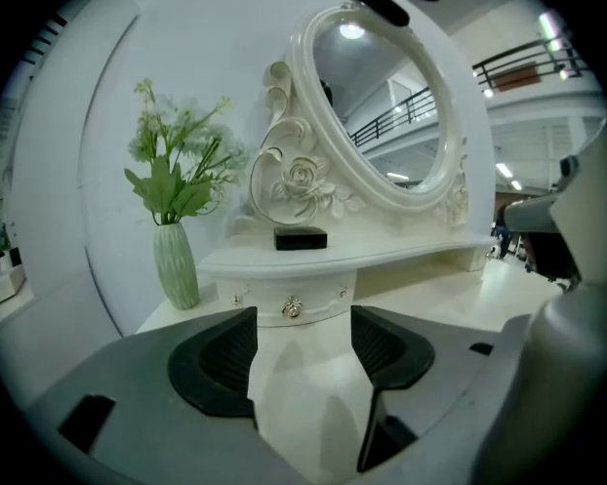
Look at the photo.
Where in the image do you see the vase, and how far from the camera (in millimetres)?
(175, 267), 147 millimeters

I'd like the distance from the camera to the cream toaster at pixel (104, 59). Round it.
cream toaster not visible

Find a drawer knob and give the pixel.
(292, 307)

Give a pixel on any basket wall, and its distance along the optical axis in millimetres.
not visible

